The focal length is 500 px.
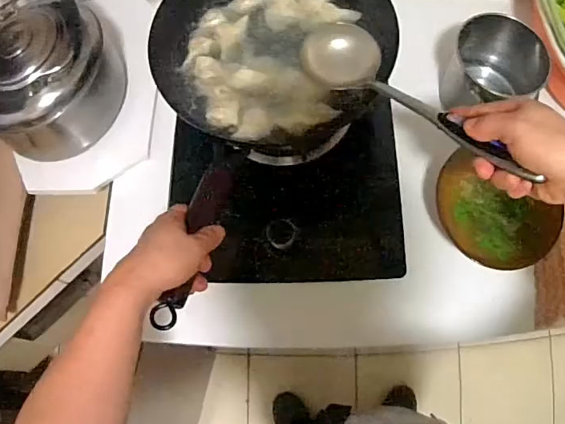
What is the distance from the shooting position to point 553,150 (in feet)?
1.044

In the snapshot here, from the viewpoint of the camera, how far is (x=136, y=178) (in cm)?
71.5

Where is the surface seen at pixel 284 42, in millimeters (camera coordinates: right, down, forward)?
(2, -229, 647)

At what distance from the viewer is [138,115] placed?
74.3cm

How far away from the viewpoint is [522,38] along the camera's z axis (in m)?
0.594

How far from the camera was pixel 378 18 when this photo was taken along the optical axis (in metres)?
0.589

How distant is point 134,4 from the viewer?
78.5cm

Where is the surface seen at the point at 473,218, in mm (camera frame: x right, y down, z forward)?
(257, 14, 637)

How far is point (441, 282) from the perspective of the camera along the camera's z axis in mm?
653

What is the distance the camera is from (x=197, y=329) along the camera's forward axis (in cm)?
64.4

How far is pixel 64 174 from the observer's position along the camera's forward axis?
2.409ft
